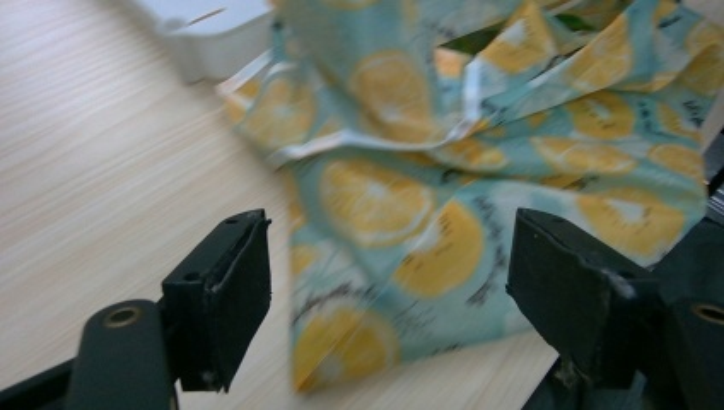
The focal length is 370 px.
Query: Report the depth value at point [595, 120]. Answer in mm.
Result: roughly 200 mm
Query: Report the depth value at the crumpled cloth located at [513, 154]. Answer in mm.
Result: roughly 185 mm
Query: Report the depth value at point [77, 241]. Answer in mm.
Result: roughly 177 mm
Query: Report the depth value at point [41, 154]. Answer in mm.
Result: roughly 201 mm
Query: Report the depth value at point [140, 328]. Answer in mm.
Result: roughly 62 mm
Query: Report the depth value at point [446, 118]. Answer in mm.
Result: roughly 181 mm
